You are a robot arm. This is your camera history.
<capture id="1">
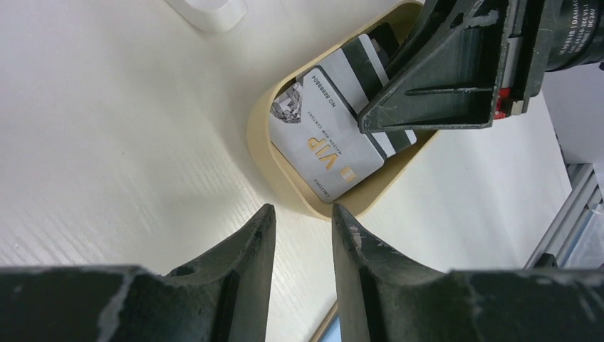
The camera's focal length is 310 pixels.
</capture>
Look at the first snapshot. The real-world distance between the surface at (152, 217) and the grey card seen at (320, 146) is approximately 116 mm.
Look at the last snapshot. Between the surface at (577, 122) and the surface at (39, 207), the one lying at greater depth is the surface at (577, 122).
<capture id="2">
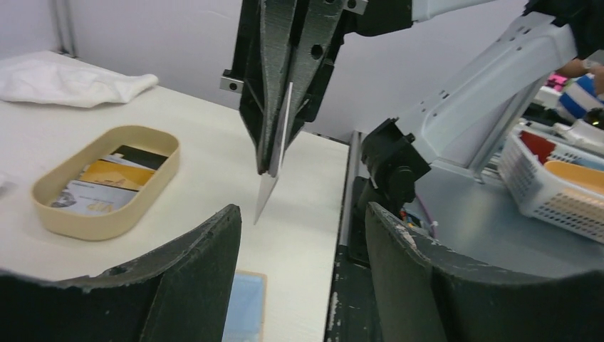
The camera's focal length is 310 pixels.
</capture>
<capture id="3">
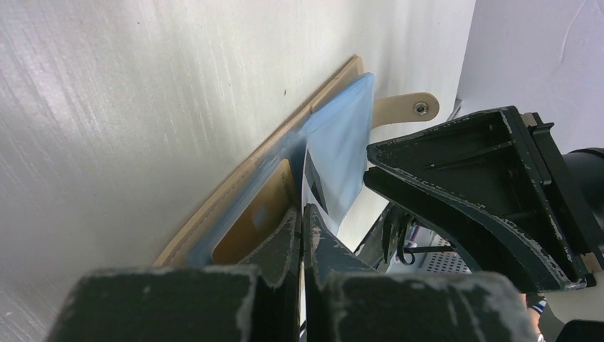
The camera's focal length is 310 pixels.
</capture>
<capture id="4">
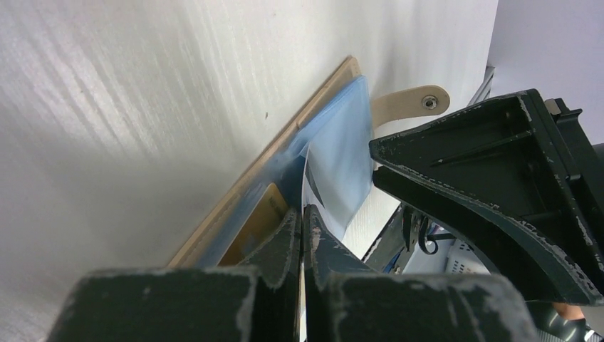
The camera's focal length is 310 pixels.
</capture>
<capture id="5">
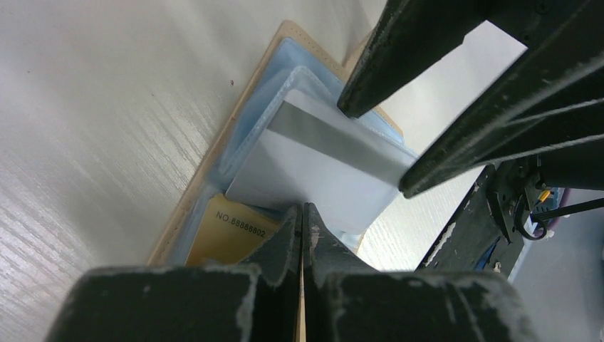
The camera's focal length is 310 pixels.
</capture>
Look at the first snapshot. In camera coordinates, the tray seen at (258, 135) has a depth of 187 mm.
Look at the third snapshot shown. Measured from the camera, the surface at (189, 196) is 107 mm away.
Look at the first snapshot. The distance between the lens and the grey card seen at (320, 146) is 216 mm.
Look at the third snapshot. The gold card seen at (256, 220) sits 127 mm from the camera.
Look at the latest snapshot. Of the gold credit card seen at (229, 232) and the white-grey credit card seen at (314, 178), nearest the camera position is the gold credit card.
